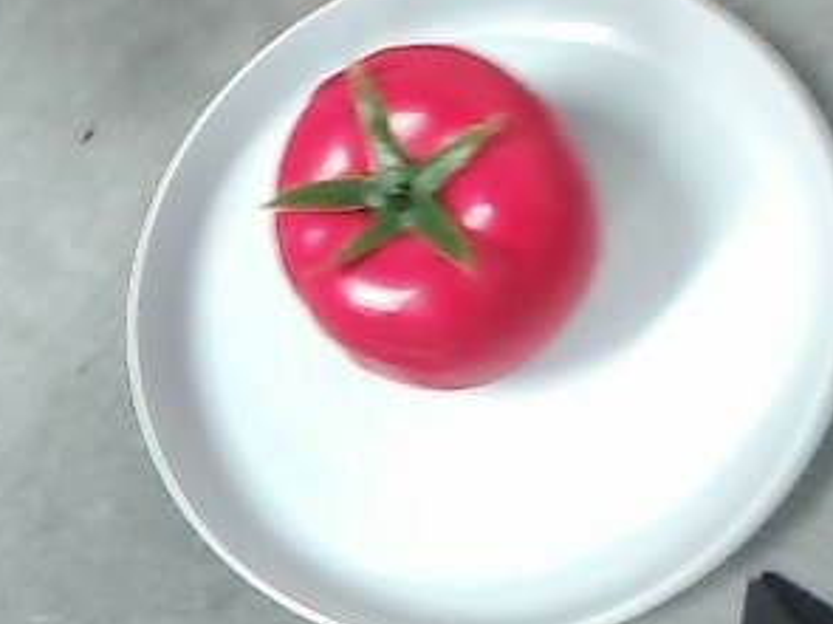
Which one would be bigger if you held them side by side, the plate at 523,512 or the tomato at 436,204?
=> plate
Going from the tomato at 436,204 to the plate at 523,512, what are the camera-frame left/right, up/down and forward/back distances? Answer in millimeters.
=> 24 right / 73 down / 35 forward
